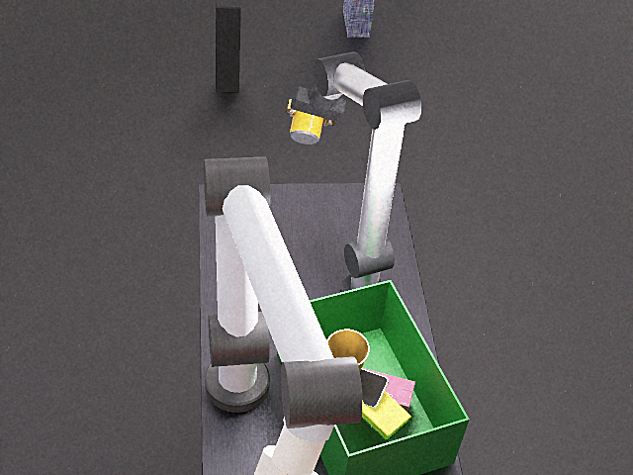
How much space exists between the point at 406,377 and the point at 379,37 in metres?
2.357

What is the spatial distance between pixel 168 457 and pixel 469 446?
0.870 metres

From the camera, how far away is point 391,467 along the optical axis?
6.453 feet

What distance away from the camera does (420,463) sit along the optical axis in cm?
200.5

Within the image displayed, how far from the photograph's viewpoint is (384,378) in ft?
6.668

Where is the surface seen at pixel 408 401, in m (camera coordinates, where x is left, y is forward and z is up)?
(-0.194, 2.062, -0.343)

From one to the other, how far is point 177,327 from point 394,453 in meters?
1.315

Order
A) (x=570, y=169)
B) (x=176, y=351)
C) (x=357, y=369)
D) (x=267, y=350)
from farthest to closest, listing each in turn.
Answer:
(x=570, y=169) > (x=176, y=351) > (x=267, y=350) > (x=357, y=369)

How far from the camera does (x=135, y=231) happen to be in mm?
3361

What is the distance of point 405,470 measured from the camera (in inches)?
78.76

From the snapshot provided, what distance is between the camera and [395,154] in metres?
2.000

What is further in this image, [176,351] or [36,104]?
[36,104]

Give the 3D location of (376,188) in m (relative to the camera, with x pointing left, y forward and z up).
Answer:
(-0.125, 2.060, 0.103)

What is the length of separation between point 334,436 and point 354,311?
14.32 inches

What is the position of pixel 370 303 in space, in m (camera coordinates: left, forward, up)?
(-0.121, 2.205, -0.147)

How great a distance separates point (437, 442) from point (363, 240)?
0.477 meters

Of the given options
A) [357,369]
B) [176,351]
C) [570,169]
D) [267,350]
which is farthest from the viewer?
[570,169]

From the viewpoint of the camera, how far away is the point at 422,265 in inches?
131.96

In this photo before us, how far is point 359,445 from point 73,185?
1.814 meters

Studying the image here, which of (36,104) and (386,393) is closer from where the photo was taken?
(386,393)

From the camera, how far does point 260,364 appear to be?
215.9 cm

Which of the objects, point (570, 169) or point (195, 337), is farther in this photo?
point (570, 169)

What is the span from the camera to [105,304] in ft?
10.284
